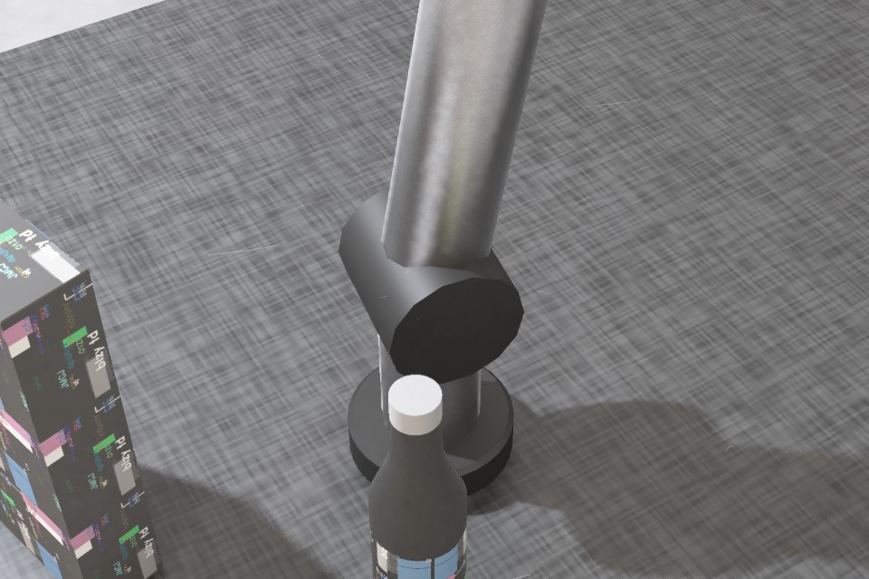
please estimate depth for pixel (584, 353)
111.7 cm

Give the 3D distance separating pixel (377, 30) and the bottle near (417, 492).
73.1 cm

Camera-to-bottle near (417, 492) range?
81.4 cm

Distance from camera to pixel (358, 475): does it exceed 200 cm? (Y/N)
N

